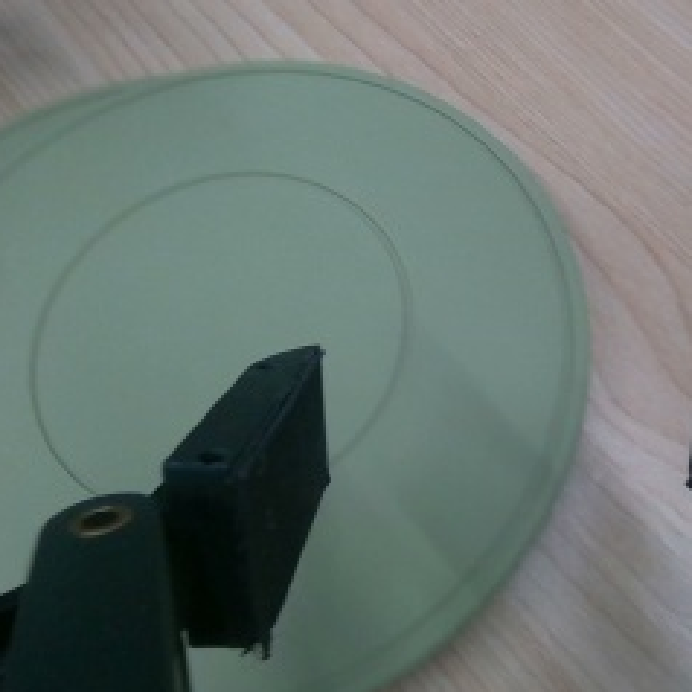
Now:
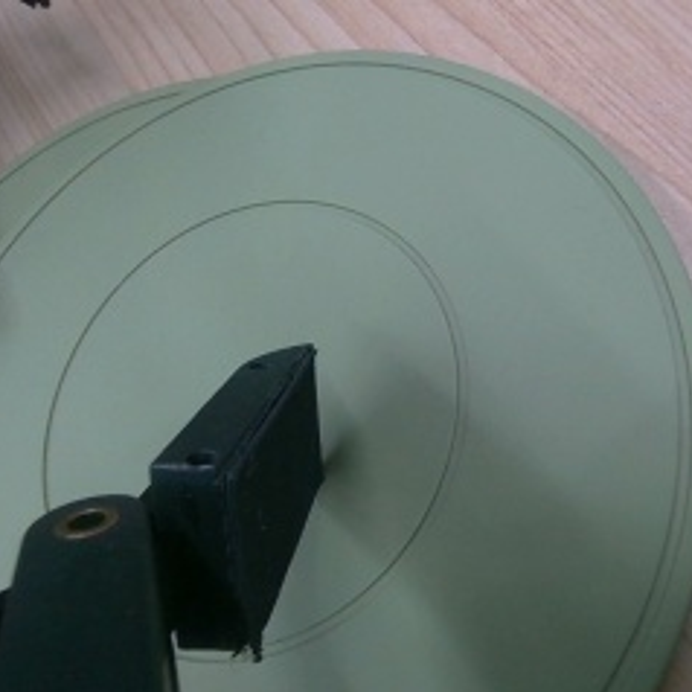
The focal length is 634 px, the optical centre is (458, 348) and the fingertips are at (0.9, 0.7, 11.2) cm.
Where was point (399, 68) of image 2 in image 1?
[371, 78]
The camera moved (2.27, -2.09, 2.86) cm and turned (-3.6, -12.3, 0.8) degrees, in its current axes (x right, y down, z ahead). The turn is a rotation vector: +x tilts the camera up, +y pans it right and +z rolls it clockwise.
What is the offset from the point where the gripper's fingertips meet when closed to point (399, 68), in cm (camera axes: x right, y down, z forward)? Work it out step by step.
In image 1: (371, 78)
Lens distortion: small
Corrected for the turn = (371, 78) rotated by (3.6, 12.3, -0.8) degrees = (503, 32)
Shift in x = 503 - 399 = 104 px
Pixels from centre = 503 - 458 = 45 px
Depth = (focal length · move right - pixels from centre · move ahead) / shift = (634 · 2.27 - 45 · 2.86) / 104 = (1439.18 - 128.7) / 104 = 1310.48 / 104 = 12.6 cm
Right of the camera = (x - centre x) · depth / focal length = (399 - 458) · 12.6 / 634 = -1.2 cm
Down from the camera = (y - centre y) · depth / focal length = (68 - 348) · 12.6 / 634 = -5.6 cm
From the fingertips = (right, down, depth) - fingertips = (-1.2, -5.6, 12.6) - (0.9, 0.7, 11.2) = (-2.1, -6.3, 1.4) cm
Between the fingers? no
